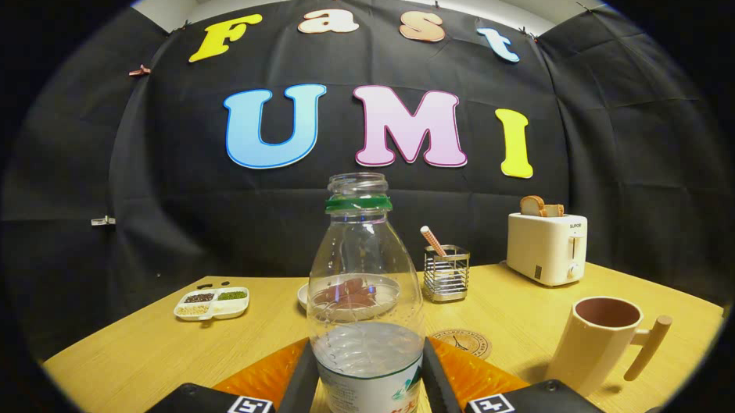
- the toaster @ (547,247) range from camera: 433 millimeters
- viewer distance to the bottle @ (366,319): 98 millimeters
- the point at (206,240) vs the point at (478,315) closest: The point at (478,315)
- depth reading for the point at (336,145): 687 millimeters
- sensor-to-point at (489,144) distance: 772 millimeters
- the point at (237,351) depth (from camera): 240 millimeters
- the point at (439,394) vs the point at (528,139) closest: The point at (439,394)
